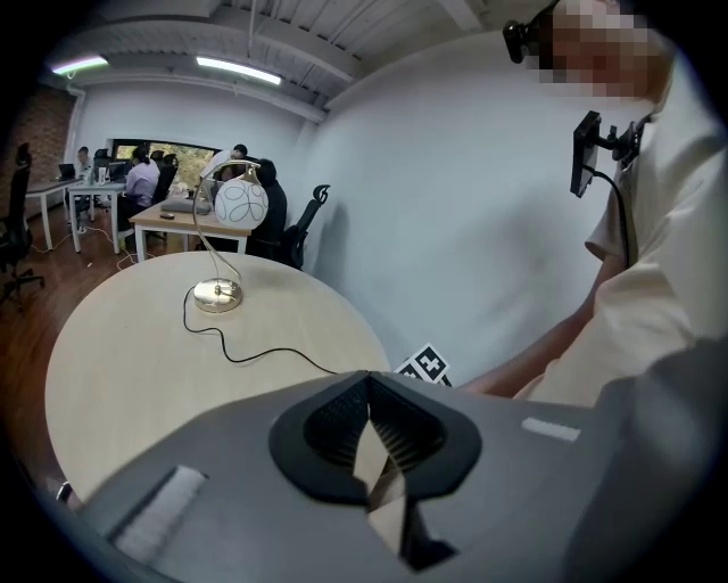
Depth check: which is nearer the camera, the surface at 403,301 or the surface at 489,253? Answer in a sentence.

The surface at 489,253 sits closer.

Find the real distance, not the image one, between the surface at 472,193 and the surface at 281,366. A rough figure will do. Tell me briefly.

Just about 39 inches.

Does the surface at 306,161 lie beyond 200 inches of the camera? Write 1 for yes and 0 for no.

0

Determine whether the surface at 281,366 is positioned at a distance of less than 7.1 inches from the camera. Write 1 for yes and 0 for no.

0

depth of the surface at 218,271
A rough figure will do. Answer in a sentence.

Its depth is about 21 inches.

